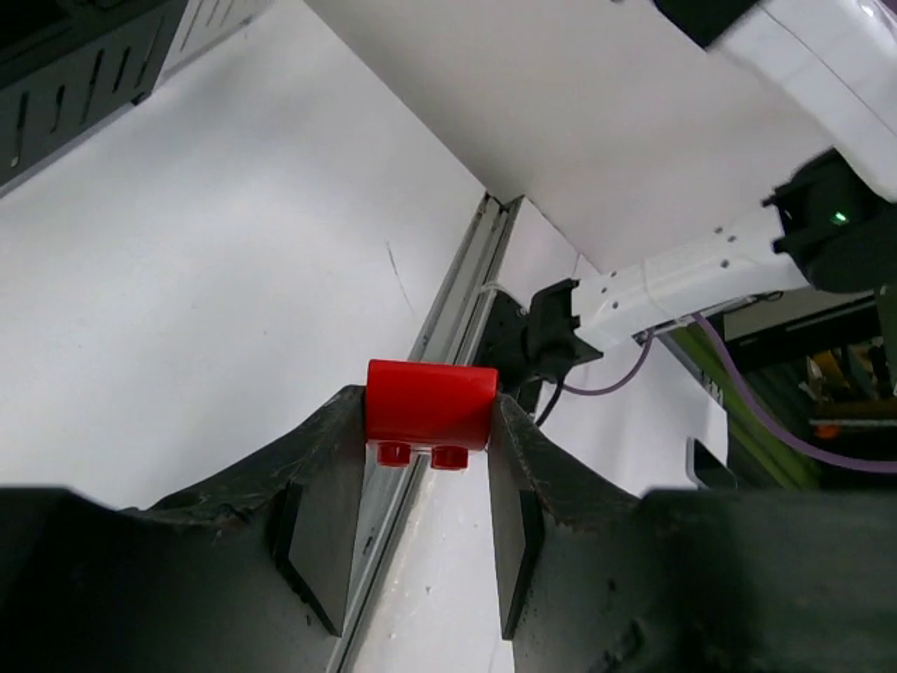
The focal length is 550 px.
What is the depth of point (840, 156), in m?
0.386
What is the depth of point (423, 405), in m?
0.139
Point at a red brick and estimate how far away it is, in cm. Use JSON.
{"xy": [432, 405], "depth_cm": 13.9}
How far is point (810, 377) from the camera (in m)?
3.934
